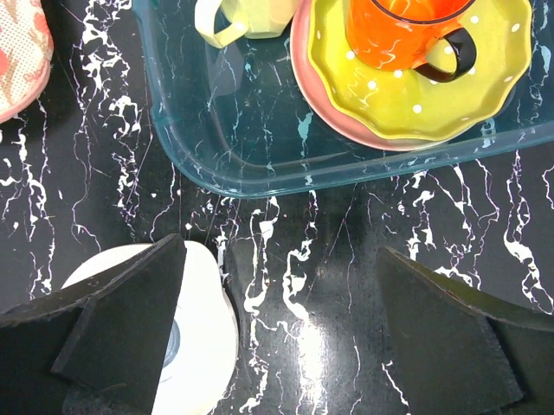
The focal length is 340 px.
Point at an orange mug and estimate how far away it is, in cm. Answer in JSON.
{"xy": [391, 34], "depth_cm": 24.9}
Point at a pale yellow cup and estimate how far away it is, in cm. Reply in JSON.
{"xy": [256, 19], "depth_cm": 28.8}
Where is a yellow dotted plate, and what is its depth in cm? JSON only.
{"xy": [399, 104], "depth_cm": 31.2}
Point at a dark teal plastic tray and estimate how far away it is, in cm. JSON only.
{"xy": [237, 127], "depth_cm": 34.4}
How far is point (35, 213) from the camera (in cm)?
35.6
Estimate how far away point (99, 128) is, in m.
0.353
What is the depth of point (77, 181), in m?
0.354
